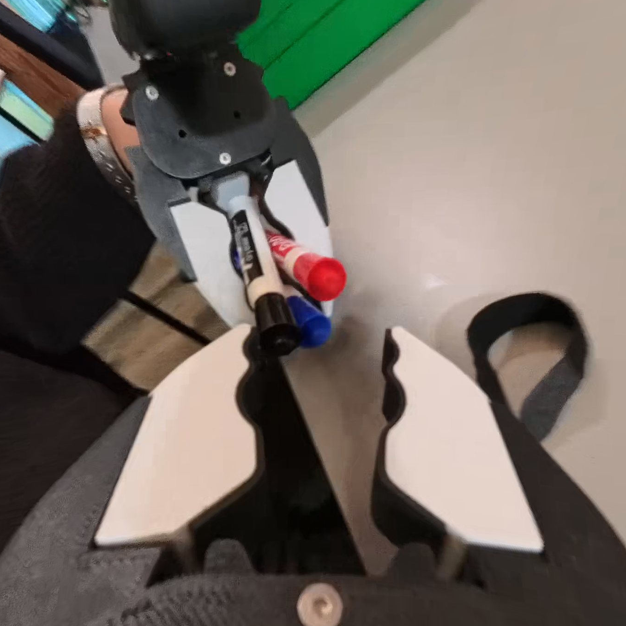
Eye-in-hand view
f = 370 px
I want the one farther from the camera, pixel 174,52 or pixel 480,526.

Pixel 174,52

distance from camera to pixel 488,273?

0.20 metres

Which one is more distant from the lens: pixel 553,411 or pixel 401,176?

Pixel 401,176

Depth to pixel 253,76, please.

0.21 metres

